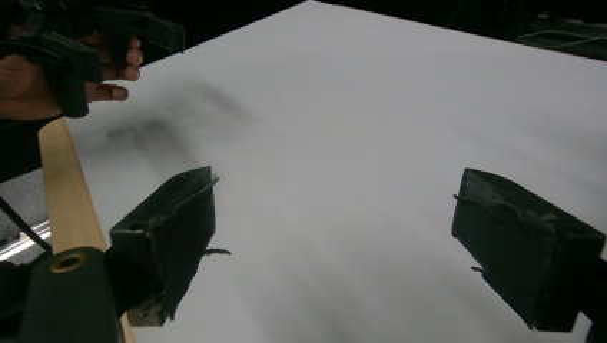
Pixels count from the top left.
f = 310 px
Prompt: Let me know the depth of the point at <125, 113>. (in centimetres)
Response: 41

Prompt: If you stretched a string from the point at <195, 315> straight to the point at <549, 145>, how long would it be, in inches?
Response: 12

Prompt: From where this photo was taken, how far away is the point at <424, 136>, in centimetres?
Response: 29

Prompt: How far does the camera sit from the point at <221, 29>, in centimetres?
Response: 117

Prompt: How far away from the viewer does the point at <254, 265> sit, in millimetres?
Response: 218

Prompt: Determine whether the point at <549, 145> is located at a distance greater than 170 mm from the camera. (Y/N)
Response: Y

